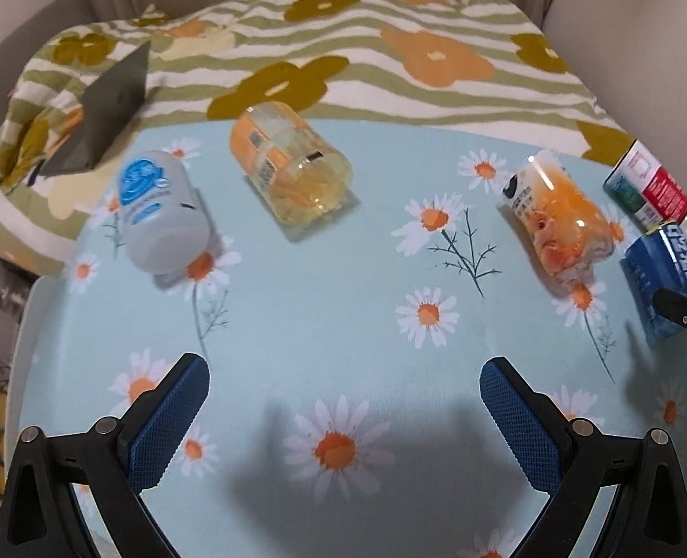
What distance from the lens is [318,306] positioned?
0.205 meters

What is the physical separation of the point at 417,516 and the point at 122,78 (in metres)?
0.869

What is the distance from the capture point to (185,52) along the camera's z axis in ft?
2.213

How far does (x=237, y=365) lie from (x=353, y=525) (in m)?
0.123

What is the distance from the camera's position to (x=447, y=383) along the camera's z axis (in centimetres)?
18.3

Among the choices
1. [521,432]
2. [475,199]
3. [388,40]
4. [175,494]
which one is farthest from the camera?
[388,40]

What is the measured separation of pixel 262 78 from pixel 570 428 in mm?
779

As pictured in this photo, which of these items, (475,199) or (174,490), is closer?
(174,490)

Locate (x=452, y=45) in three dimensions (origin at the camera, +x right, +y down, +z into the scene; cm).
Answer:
(29.1, -62.0, 66.0)

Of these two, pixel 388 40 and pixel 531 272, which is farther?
pixel 388 40

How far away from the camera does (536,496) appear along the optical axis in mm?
145

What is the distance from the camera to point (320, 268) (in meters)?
0.216

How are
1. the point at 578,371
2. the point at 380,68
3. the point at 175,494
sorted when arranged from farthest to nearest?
1. the point at 380,68
2. the point at 578,371
3. the point at 175,494

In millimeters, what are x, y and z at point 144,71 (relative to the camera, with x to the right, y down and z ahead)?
(-512, -521, 579)

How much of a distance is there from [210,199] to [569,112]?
65.9cm

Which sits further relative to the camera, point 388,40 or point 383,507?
point 388,40

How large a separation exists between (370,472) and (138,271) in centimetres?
21.9

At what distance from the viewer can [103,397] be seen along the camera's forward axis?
0.580ft

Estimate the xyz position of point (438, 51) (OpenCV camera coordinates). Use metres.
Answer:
(0.241, -0.571, 0.642)

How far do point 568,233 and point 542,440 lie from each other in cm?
15.3

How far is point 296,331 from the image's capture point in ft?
0.653

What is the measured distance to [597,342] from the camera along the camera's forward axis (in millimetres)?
185

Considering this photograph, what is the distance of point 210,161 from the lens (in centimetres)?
26.1
